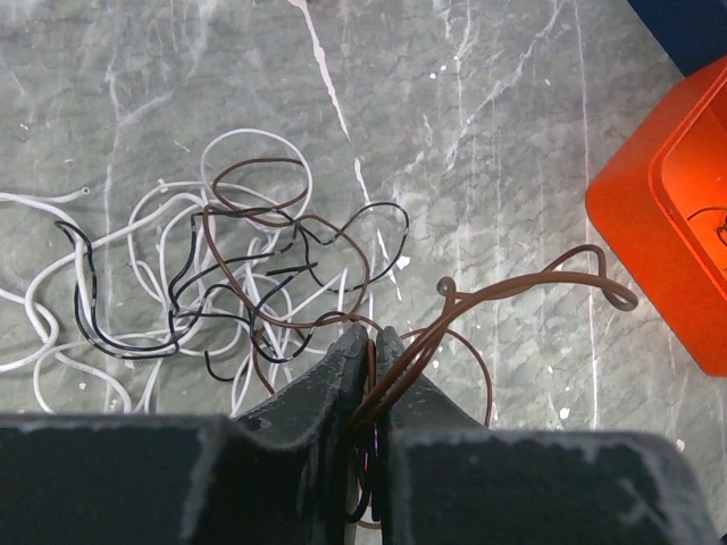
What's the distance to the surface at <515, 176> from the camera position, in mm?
About 315 millimeters from the camera.
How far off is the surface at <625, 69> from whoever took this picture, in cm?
Roughly 36.9 centimeters from the viewpoint.
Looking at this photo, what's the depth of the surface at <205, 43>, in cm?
Somewhere near 25.7 centimeters.
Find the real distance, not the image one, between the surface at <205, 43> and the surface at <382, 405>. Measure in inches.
Roughly 9.3 inches.
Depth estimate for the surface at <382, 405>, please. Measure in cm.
8.7 centimeters.
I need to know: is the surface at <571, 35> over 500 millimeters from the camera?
no
